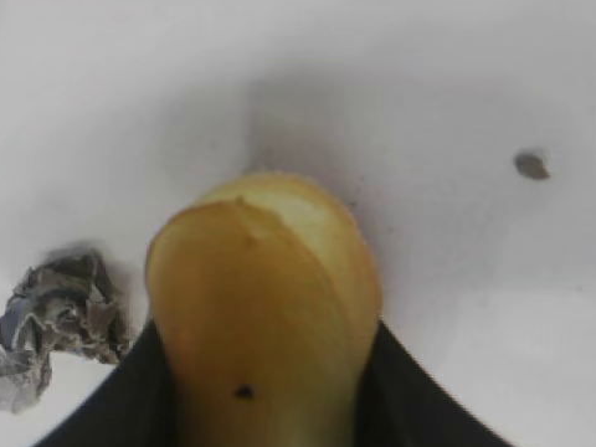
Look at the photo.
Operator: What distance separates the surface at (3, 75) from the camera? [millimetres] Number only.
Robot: 139
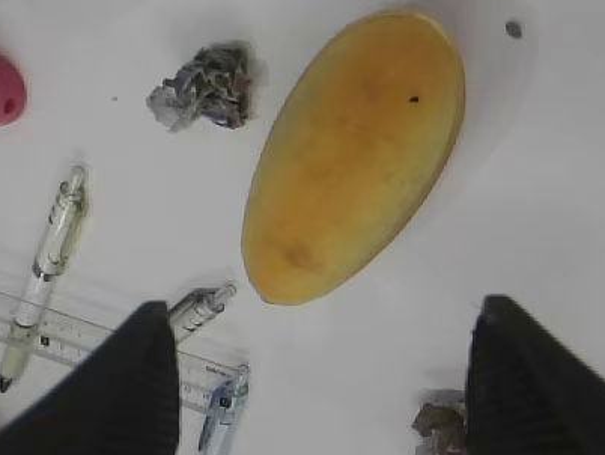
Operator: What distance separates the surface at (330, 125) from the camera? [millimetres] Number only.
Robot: 233
